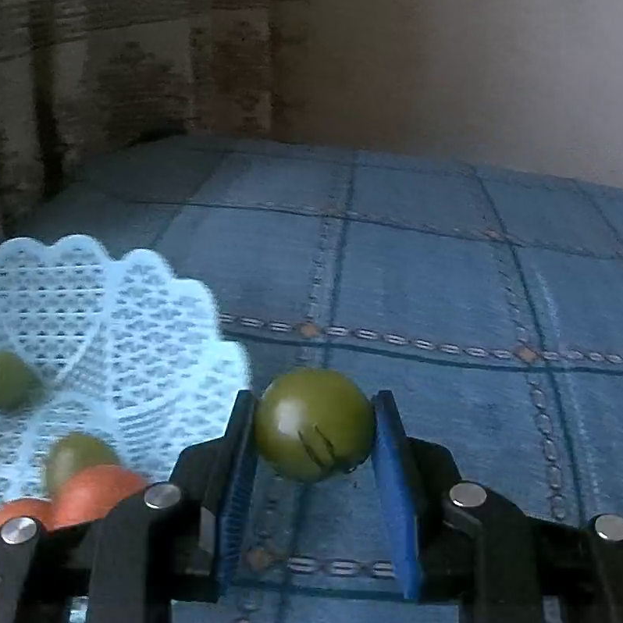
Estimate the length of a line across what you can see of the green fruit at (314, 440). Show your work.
Real size ≈ 2.7 cm
Edges: (314, 369), (314, 481)
Apparent size = 481 - 369 = 112 px
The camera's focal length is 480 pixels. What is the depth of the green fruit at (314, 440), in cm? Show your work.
Distance = focal length × real size / apparent size = 480 × 2.7 / 112 = 11.6 cm
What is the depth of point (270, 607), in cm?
14.5
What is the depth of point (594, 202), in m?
0.437
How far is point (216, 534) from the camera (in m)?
0.072
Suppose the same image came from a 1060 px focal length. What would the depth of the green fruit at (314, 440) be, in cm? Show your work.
Distance = focal length × real size / apparent size = 1060 × 2.7 / 112 = 25.6 cm
